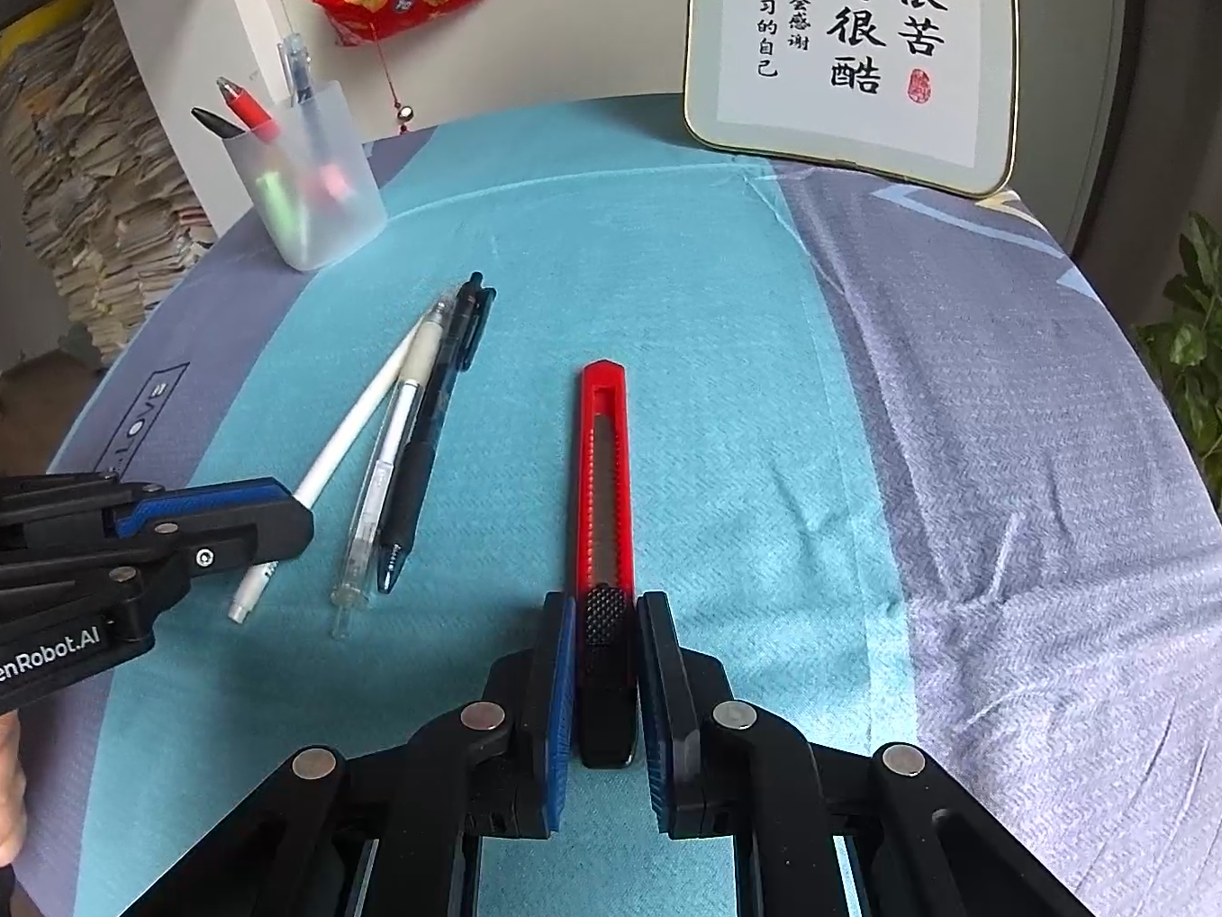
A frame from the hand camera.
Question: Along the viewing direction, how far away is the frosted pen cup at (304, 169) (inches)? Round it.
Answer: It's 9 inches away.

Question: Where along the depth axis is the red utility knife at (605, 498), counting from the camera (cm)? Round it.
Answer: Maybe 15 centimetres.

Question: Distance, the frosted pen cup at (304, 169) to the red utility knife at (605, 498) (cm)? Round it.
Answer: Just about 24 centimetres.

